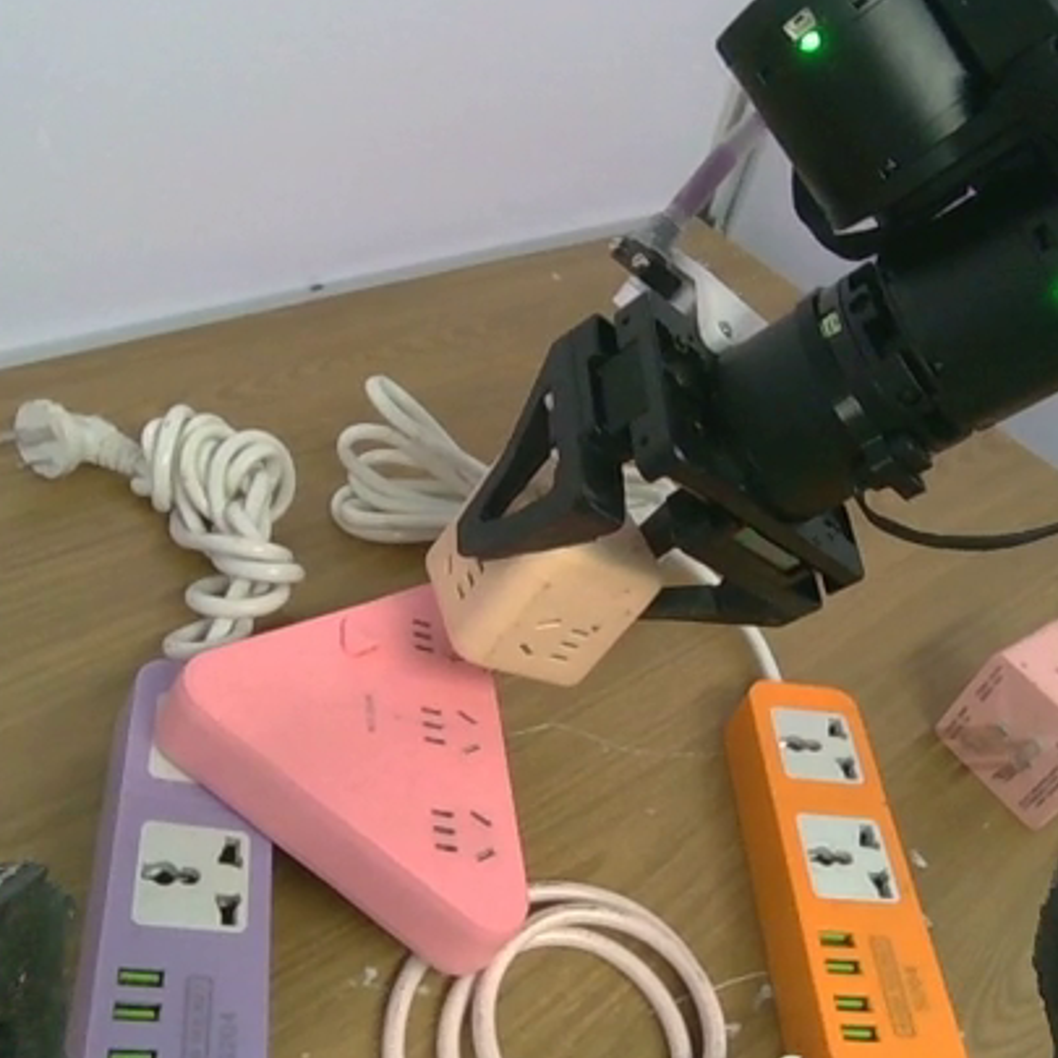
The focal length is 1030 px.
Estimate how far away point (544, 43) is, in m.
0.640
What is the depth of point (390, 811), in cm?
32.7
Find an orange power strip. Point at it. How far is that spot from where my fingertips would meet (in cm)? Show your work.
Where the fingertips would meet: pixel (550, 921), depth ~ 9.5 cm
Orange power strip: pixel (868, 1025), depth ~ 32.9 cm
Forward = object depth - fingertip depth = 32.9 - 9.5 = 23.4 cm
Right of the fingertips ~ 10.5 cm
Down from the fingertips ~ 11.8 cm
Total distance = sqrt(forward**2 + right**2 + down**2) = sqrt(23.4**2 + 10.5**2 + 11.8**2) = 28.2 cm
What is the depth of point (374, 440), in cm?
46.7
